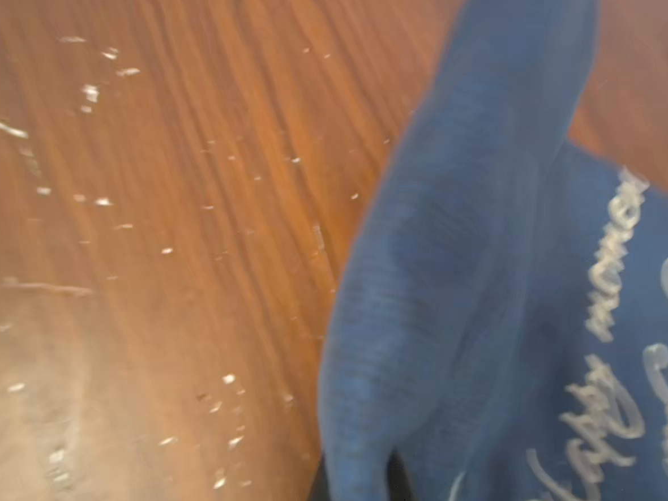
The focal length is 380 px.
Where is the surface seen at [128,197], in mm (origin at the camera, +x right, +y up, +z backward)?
(-86, 21, -158)

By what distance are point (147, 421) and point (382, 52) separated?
19.6cm

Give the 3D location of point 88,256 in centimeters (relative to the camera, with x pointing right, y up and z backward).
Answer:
(-9.7, -0.2, -14.9)

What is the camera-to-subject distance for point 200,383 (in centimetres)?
14.7

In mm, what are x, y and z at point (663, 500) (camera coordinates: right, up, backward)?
(145, -103, -169)

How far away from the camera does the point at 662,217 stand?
8.04 inches

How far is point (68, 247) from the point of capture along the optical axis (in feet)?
0.485

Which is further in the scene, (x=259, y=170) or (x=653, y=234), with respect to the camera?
(x=653, y=234)

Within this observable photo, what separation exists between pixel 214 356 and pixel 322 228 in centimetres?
6.8

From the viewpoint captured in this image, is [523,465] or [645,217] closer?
[523,465]

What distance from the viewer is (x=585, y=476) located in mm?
165

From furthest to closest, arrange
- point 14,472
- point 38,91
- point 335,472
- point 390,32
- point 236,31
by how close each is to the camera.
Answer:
point 390,32 > point 236,31 > point 38,91 > point 14,472 > point 335,472

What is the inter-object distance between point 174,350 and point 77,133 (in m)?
0.095

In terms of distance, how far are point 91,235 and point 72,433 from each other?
6.8 cm

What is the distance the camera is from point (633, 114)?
0.776 ft

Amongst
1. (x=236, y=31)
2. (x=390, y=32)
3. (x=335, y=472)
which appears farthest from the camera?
(x=390, y=32)

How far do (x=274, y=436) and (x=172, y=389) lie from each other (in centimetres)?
4.3

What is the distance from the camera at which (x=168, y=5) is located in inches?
7.24

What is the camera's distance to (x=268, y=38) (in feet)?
0.629

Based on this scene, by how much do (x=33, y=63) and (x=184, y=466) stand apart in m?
0.168

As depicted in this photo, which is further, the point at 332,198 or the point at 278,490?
the point at 332,198

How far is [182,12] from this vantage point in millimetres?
184

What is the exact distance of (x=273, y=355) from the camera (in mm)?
155
